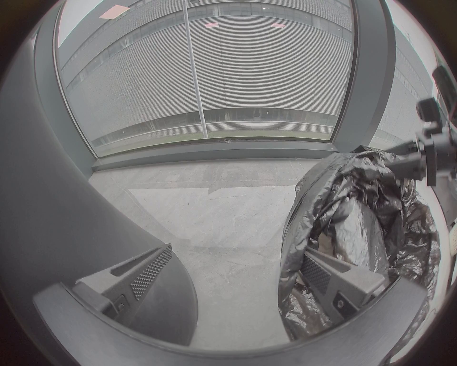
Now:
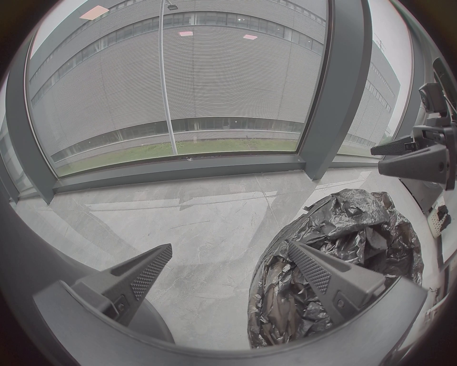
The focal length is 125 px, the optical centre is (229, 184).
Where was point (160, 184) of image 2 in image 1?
[199, 163]
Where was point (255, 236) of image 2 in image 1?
[286, 212]
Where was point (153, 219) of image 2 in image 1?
[193, 191]
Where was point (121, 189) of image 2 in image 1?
[162, 166]
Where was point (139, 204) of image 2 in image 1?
[179, 178]
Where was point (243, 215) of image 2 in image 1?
[276, 193]
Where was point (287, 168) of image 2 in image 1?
[320, 156]
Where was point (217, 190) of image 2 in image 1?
[253, 170]
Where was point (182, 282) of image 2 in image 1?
[216, 247]
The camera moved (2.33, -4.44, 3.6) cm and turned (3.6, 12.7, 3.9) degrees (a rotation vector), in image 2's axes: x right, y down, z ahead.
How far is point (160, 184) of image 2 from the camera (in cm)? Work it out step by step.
Match in image 1: (199, 163)
Lens distortion: too large to triangulate
Depth ≈ 42.0 cm
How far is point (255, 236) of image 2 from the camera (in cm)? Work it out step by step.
Match in image 1: (286, 212)
Lens distortion: small
Corrected for the turn = (286, 212) rotated by (-3.6, -12.7, -3.9) degrees = (258, 215)
Disparity in y = 215 - 236 = -21 px
Pixels from centre = 215 - 184 = 31 px
Depth = (focal length · move down - pixels from centre · move ahead) / disparity = (125 · (-4.44) - 31 · 3.6) / (-21) = (-555 - 111.6) / (-21) = -666.6 / (-21) = 31.7 cm
